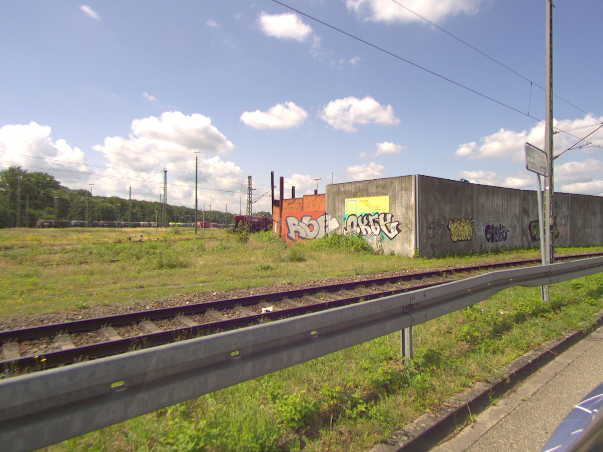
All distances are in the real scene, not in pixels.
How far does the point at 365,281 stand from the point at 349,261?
624cm

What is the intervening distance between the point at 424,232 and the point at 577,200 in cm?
1825

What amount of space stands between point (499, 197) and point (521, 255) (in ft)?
17.4

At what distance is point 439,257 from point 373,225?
3628 millimetres

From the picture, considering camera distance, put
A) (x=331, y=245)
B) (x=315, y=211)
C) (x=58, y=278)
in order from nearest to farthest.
(x=58, y=278), (x=331, y=245), (x=315, y=211)

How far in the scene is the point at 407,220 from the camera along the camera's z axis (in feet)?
61.9

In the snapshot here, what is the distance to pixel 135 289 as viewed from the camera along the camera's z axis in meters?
8.96

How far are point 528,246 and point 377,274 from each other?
1859cm

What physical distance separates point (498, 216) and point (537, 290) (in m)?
18.6

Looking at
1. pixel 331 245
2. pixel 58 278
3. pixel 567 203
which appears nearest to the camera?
pixel 58 278

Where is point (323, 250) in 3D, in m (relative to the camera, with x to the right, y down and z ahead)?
(1.21, 1.30, 20.72)

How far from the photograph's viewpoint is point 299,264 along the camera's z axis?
14.4m

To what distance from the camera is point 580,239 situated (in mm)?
29426

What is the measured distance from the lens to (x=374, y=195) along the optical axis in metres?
20.4

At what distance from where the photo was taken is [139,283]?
1021cm

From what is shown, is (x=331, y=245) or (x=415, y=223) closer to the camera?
(x=415, y=223)

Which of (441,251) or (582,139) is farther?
(582,139)

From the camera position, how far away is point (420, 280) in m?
11.6

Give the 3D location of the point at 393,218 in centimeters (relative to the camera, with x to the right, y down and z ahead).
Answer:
(470, -37, 1942)

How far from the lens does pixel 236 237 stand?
85.7 ft

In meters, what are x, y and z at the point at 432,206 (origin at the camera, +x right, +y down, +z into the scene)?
(6.59, -0.94, 19.15)

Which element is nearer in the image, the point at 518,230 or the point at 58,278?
the point at 58,278

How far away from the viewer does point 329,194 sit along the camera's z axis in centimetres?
2280
